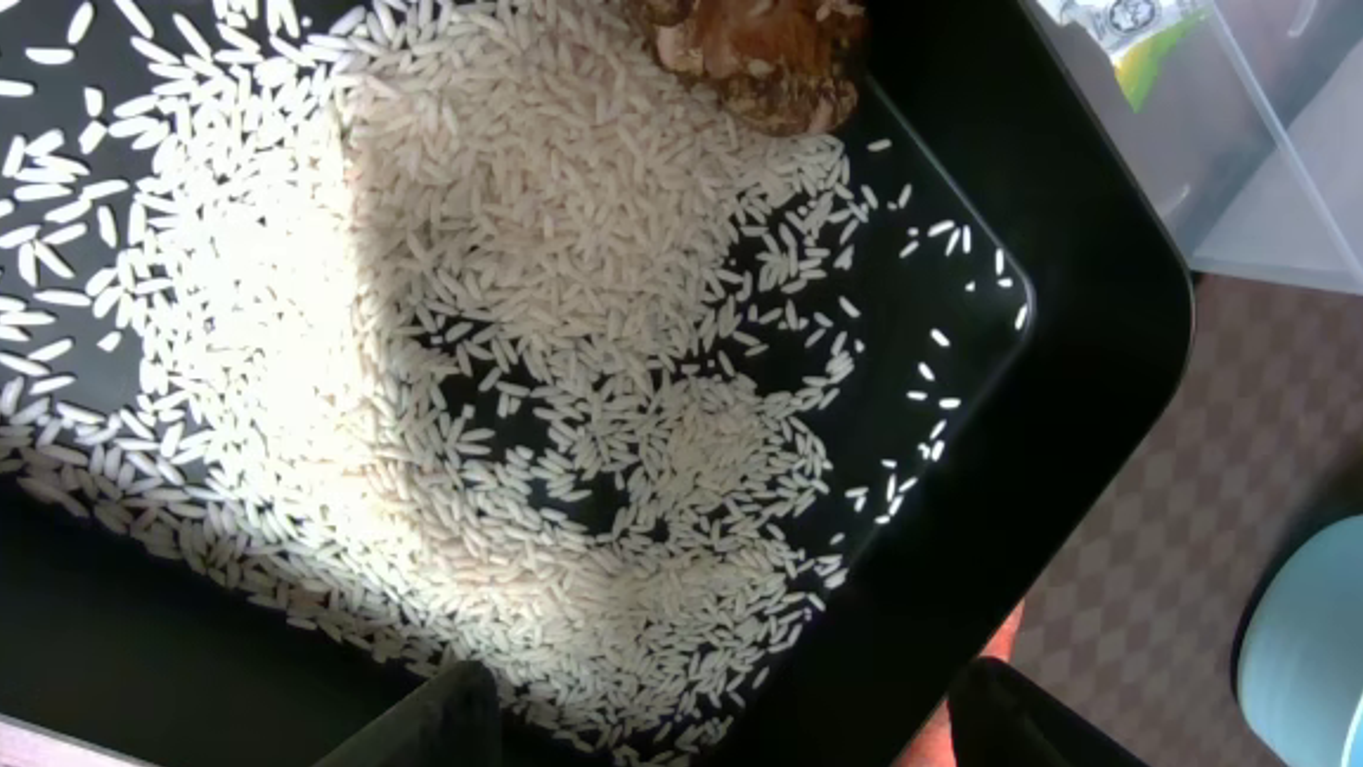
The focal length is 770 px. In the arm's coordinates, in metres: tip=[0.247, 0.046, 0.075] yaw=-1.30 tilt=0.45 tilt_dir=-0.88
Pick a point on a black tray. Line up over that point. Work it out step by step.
Black tray: pixel (136, 661)
Going straight down, the gripper lands at: (569, 485)
Error right in the picture ≈ -0.077 m
Error up in the picture ≈ -0.012 m
Picture right, in the arm's axes = (cos(yaw), sin(yaw)) = (cos(-1.30), sin(-1.30)) = (0.267, -0.964)
Picture up, in the arm's axes = (-sin(yaw), cos(yaw)) = (0.964, 0.267)
Move = error right * picture right + error up * picture up = -0.077 * (0.267, -0.964) + (-0.012) * (0.964, 0.267) = (-0.032, 0.071) m
Goal = tip + move = (0.247, 0.046) + (-0.032, 0.071) = (0.215, 0.117) m
Length of the move = sqrt((-0.032)^2 + 0.071^2) = 0.078 m
Already lined up (within 0.02 m)? 0.078 >= 0.02, so no
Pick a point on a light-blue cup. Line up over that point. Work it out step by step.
Light-blue cup: pixel (1361, 637)
Going straight down, the gripper lands at: (569, 485)
Error right in the picture ≈ 0.243 m
Error up in the picture ≈ -0.073 m
Picture right, in the arm's axes = (cos(yaw), sin(yaw)) = (cos(-1.30), sin(-1.30)) = (0.267, -0.964)
Picture up, in the arm's axes = (-sin(yaw), cos(yaw)) = (0.964, 0.267)
Move = error right * picture right + error up * picture up = 0.243 * (0.267, -0.964) + (-0.073) * (0.964, 0.267) = (-0.005, -0.254) m
Goal = tip + move = (0.247, 0.046) + (-0.005, -0.254) = (0.242, -0.208) m
Length of the move = sqrt((-0.005)^2 + (-0.254)^2) = 0.254 m
Already lined up (within 0.02 m)? 0.254 >= 0.02, so no
